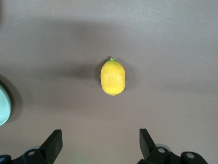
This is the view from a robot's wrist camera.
> Check the length of the lemon @ (x=112, y=77). Give it in m.
Roughly 0.09 metres.
> Measured side to side, is the lemon @ (x=112, y=77) larger than 0.13 metres?
Nope.
> what depth is the mint-green plate @ (x=4, y=105) at
Give it in m.
Roughly 0.39 metres.
